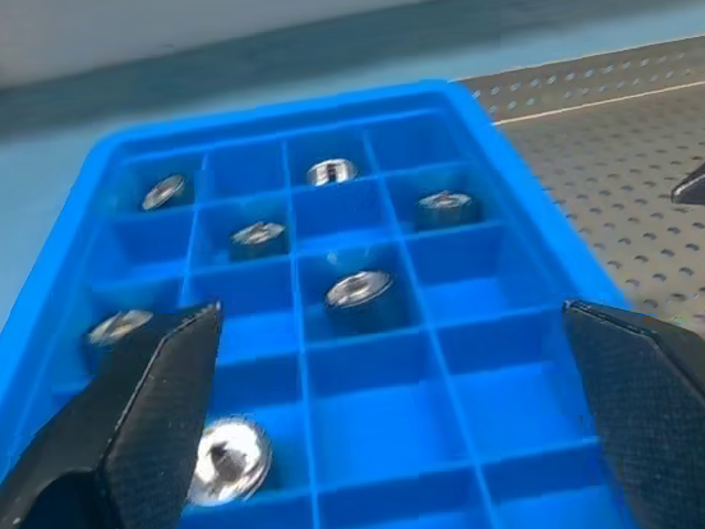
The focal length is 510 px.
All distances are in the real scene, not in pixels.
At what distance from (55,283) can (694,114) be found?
436 millimetres

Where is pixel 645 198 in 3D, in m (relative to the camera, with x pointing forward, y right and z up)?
(0.313, 0.181, 0.041)

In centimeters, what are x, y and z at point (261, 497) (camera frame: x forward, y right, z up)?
(16.1, -3.0, -7.7)

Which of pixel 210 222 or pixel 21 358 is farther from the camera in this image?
pixel 210 222

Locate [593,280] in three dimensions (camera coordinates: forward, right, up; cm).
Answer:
(18.8, 9.0, -0.6)

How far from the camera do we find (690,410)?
0.067 metres

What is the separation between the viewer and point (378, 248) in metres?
0.239

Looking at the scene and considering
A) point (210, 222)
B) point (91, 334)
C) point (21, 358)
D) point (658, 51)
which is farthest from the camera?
point (658, 51)

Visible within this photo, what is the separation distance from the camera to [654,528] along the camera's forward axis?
7.5 centimetres

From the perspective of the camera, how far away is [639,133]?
0.367 meters

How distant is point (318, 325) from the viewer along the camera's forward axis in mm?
235

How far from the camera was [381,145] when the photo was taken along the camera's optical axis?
1.052 feet

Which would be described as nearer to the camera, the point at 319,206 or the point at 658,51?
the point at 319,206

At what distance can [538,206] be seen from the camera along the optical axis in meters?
0.222

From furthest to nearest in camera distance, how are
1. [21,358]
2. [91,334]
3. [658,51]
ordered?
[658,51] → [91,334] → [21,358]

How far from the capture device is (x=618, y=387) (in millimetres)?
85

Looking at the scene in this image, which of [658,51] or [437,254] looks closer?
[437,254]

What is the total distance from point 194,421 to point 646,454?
7.3 centimetres

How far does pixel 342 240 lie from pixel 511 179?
3.80 inches

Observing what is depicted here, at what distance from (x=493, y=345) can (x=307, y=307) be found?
0.288 feet

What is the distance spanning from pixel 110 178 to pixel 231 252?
0.095 metres

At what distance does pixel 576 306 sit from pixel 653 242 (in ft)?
0.724

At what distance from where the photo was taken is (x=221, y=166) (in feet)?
1.032
